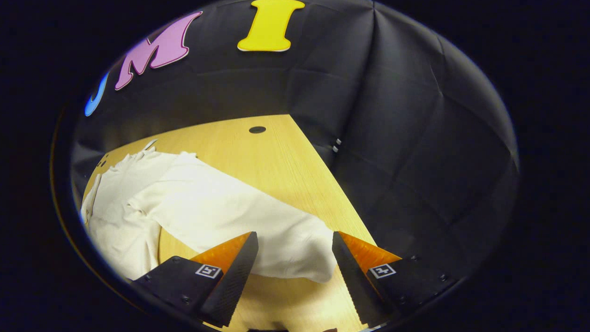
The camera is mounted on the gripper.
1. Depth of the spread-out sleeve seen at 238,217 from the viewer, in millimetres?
roughly 213 millimetres
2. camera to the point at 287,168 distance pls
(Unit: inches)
roughly 12.8 inches
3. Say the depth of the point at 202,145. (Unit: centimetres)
roughly 38.8 centimetres
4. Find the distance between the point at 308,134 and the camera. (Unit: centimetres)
roughly 68.5 centimetres
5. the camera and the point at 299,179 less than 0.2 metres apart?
no
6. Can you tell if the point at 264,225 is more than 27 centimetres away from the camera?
no
